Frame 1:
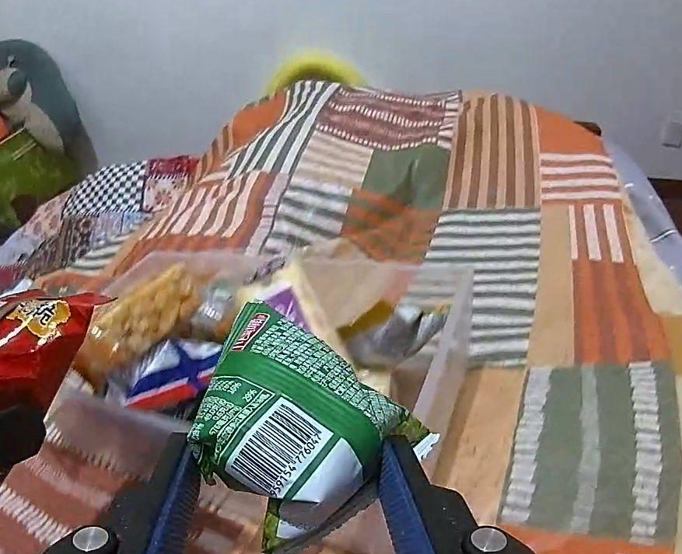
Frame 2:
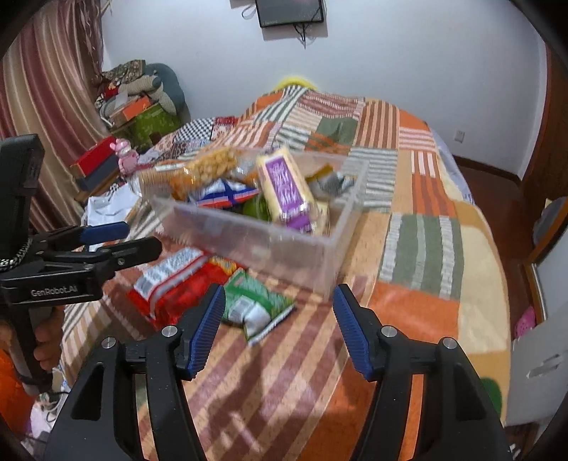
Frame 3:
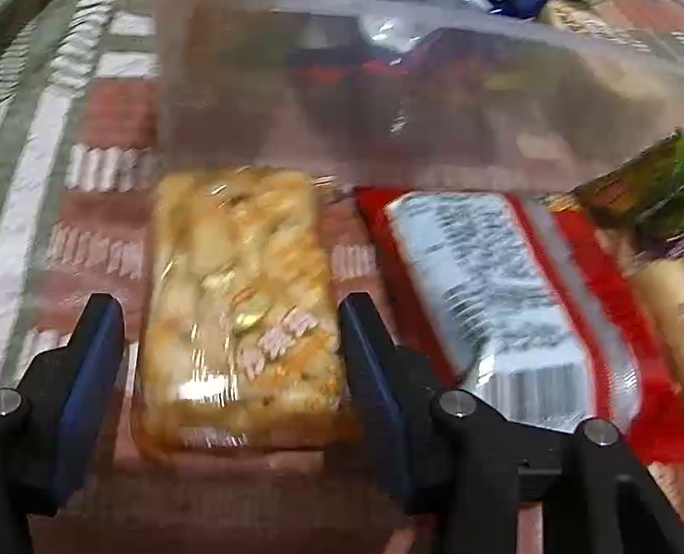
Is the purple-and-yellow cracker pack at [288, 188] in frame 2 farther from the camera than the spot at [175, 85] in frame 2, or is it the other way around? The spot at [175, 85] in frame 2
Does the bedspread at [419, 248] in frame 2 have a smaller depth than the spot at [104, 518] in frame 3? No
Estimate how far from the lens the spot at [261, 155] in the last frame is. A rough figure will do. Approx. 15cm
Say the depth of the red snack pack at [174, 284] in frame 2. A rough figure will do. Approx. 19cm
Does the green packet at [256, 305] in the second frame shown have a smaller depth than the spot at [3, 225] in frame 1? Yes
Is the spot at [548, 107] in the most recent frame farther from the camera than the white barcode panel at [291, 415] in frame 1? Yes
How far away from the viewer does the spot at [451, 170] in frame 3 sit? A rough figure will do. Approx. 17cm
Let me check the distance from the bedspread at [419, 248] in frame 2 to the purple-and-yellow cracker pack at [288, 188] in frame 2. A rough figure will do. Approx. 16cm
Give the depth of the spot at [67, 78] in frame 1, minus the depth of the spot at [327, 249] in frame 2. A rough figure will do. 134cm
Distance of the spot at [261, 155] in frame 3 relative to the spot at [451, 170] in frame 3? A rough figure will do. Approx. 7cm
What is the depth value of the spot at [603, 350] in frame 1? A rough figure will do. Approx. 29cm
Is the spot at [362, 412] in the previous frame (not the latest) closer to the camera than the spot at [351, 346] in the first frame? Yes
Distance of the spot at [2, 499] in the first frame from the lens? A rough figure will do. Approx. 25cm
